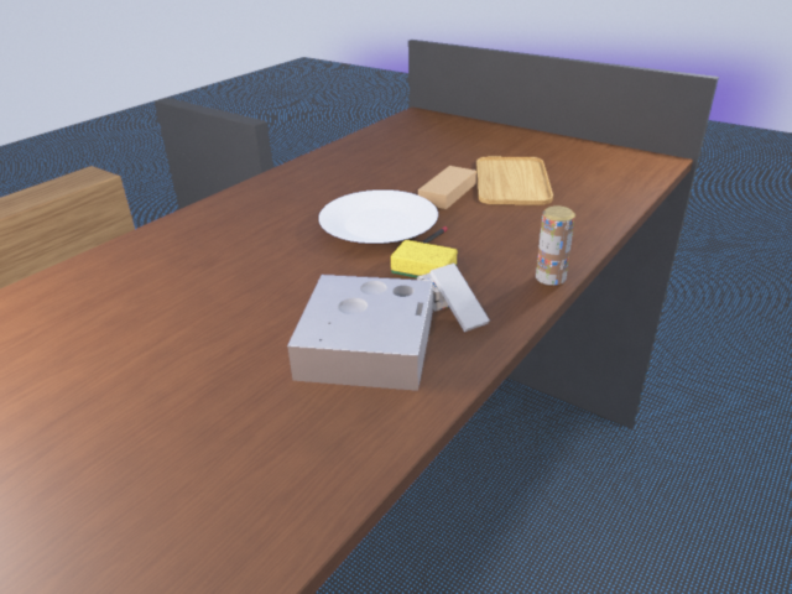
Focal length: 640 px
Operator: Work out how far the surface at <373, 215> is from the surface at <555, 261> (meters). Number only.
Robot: 0.443
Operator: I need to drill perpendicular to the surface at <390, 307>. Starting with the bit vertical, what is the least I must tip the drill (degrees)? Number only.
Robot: 0
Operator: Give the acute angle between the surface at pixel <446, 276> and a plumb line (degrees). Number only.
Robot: 64
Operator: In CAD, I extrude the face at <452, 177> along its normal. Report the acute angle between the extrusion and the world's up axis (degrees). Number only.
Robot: 0
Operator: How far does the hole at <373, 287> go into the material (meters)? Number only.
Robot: 0.006
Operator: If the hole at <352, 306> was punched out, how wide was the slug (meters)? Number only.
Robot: 0.046
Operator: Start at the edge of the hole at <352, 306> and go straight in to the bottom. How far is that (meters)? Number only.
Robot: 0.008
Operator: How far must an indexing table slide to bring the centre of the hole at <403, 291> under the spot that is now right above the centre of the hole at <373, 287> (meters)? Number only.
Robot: 0.049
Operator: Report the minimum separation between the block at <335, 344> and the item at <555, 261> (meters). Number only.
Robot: 0.213
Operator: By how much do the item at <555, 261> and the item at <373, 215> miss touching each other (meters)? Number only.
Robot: 0.243
